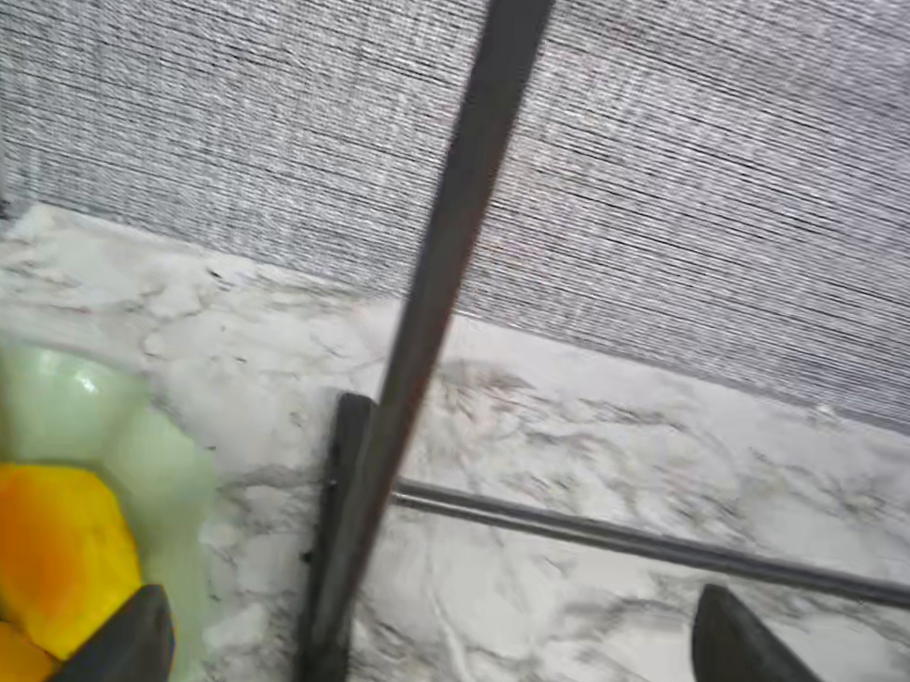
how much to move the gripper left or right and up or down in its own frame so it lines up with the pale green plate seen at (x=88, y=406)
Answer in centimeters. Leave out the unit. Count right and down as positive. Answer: -17.5, 12.4
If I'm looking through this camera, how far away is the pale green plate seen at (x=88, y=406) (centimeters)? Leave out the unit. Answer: 32.8
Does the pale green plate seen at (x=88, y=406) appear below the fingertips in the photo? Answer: no
